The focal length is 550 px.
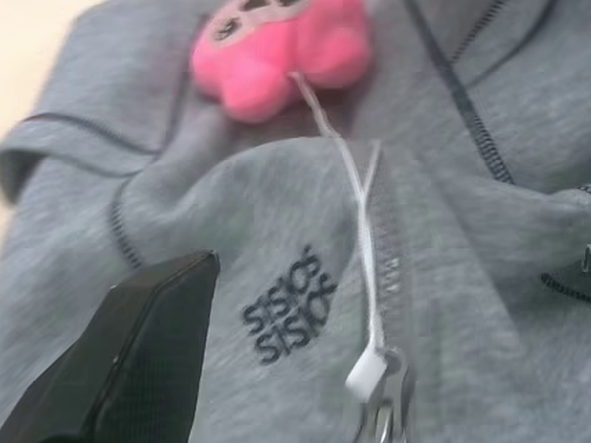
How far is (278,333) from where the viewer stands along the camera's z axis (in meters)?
0.17

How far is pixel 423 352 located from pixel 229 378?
0.06 meters

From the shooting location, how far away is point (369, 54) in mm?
225

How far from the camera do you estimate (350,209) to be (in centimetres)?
17.1

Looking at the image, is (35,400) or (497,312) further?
(497,312)

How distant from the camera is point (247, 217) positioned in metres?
0.19

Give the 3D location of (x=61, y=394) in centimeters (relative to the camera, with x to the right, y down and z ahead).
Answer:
(-2.6, 1.9, 6.3)

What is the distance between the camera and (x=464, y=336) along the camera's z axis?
0.475 ft

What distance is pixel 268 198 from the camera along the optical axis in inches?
7.35

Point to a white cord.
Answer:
(363, 256)

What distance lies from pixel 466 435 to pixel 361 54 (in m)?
0.15

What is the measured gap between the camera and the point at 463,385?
0.14 m

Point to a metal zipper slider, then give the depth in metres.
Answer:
[388, 414], 0.129 metres

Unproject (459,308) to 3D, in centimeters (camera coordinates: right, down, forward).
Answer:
(4.6, 2.4, 14.8)

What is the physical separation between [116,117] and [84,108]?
15 millimetres

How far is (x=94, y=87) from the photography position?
24.7cm

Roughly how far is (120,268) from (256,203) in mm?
52

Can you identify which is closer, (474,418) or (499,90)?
(474,418)
